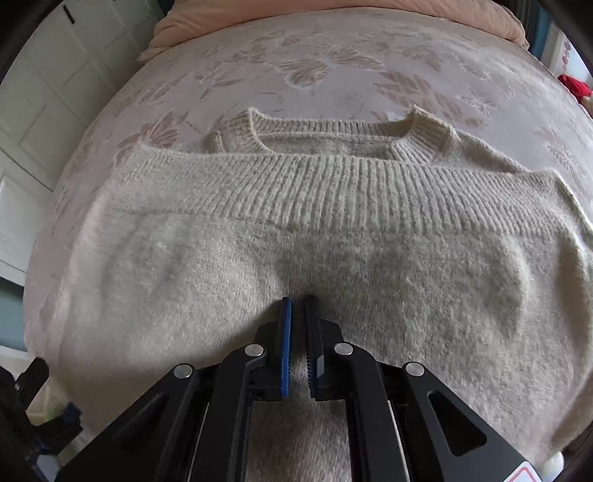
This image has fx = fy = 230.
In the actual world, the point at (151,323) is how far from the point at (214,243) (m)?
Looks like 0.068 m.
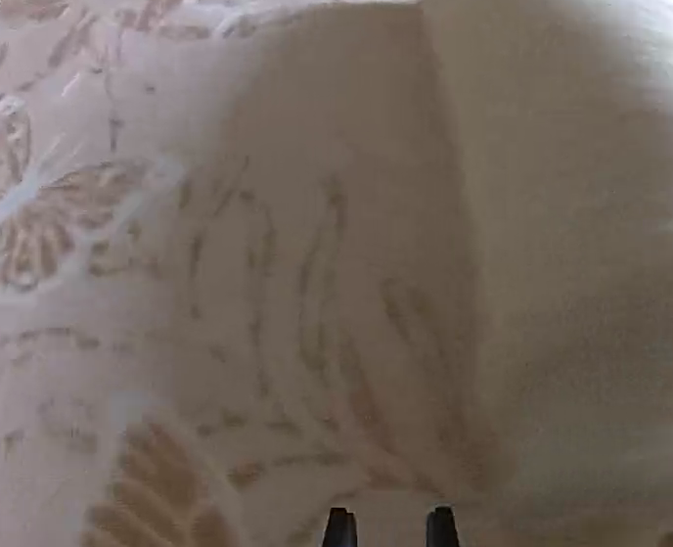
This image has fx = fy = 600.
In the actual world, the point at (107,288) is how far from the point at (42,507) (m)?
Looks like 0.072 m.
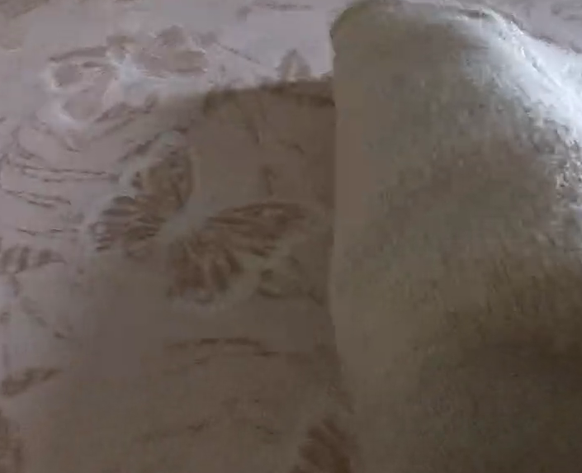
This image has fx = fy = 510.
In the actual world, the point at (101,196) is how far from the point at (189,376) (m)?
Looks like 0.117 m.
